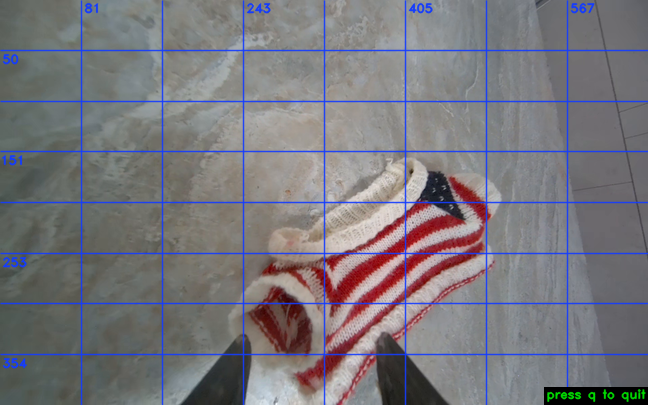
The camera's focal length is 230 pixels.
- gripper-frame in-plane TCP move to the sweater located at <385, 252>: Right: 0.050 meters and up: 0.000 meters.
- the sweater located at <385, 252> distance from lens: 0.150 meters.
